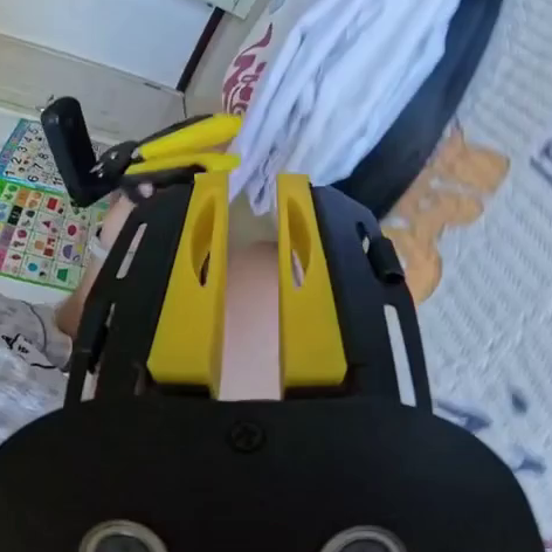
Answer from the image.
- How far away does pixel (215,460) sit from the point where this was shot (centimetres)? Format: JSON
- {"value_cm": 5.1}
- Given 3 centimeters, is pixel (298,456) nearer the camera than that? Format: JSON
- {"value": false}
- What's the distance to pixel (160,455) from the camera position (centimetres)? Format: JSON
- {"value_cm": 5.0}
- Give the 3D distance separating pixel (284,455) and pixel (126,439). Answer in centimetres. Format: JSON
- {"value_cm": 2.6}
- Let me know the depth of pixel (284,455). Answer in centimetres. Format: JSON
- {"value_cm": 5.2}
- In this picture, how far from the camera is pixel (126,439) (centimetres)? Format: JSON
- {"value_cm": 5.1}
